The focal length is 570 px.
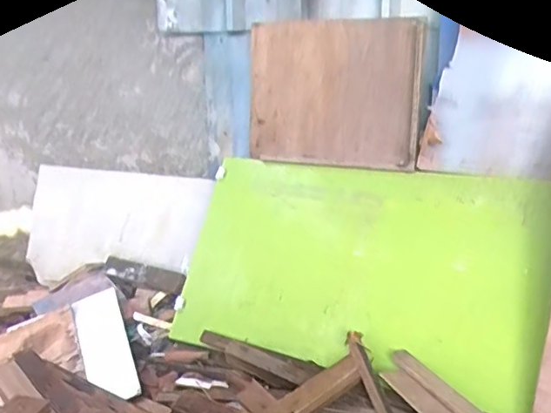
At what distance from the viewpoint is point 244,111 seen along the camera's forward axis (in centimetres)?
189.2

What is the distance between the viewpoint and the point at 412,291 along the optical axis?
1424 mm

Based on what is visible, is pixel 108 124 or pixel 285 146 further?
pixel 108 124

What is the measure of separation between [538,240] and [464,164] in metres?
0.26

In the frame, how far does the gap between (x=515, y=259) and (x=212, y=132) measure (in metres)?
1.05

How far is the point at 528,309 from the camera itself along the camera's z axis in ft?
4.33

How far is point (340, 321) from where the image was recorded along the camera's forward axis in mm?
1427

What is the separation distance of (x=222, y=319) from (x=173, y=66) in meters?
0.91

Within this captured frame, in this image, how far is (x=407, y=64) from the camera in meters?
1.52

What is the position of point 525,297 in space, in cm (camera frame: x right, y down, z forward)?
(58.7, 21.4, 133.3)

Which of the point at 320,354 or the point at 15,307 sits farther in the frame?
the point at 15,307

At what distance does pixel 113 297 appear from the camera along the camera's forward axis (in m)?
1.75

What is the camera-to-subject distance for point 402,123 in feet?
5.08

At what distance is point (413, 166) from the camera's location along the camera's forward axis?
5.046 feet

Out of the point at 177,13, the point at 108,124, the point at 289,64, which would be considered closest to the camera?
the point at 289,64

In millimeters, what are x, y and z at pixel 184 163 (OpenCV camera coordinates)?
(-322, -153, 2013)

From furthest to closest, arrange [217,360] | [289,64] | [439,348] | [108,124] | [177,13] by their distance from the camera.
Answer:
[108,124] → [177,13] → [289,64] → [217,360] → [439,348]

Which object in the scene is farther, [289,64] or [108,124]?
[108,124]

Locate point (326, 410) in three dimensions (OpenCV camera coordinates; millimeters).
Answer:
(115, 456, 1267)

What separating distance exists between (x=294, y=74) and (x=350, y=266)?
60.1cm

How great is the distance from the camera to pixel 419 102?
1.50 meters

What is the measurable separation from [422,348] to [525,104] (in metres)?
0.65

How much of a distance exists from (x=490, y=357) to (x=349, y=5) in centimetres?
100.6
